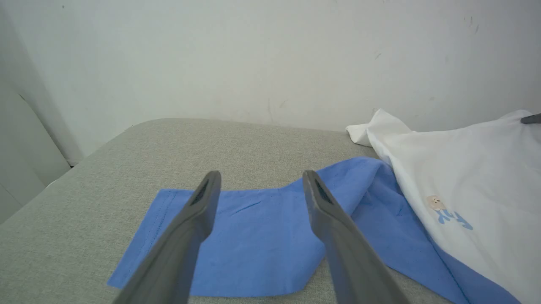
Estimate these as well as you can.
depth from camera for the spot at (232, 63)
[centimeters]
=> ~51.8 centimeters.
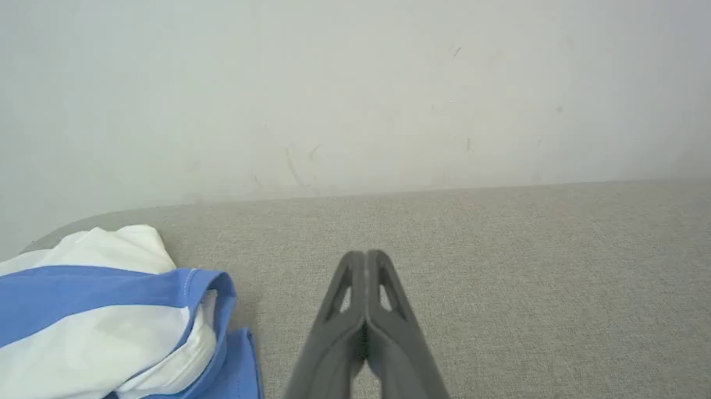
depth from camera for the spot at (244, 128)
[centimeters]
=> ~56.3 centimeters.
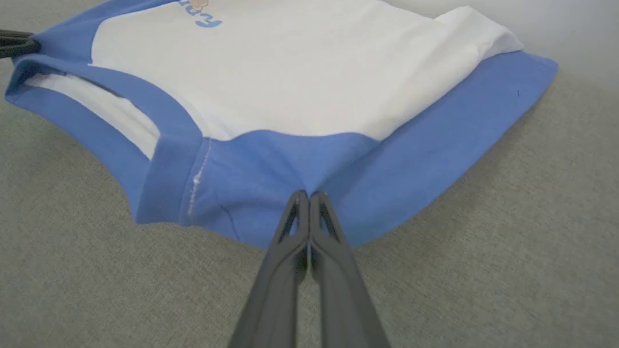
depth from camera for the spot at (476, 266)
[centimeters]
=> ~17.0 centimeters.
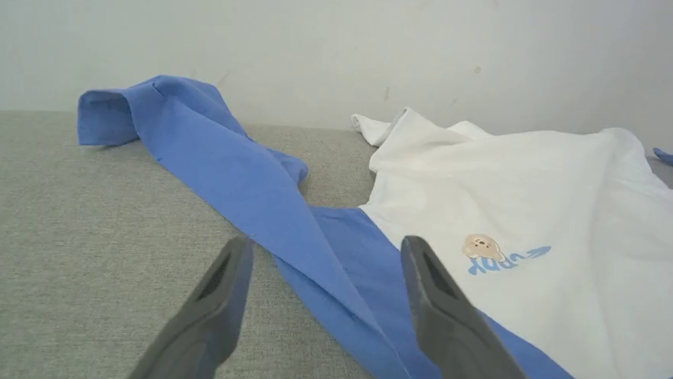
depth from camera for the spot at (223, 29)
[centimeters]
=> ~48.4 centimeters.
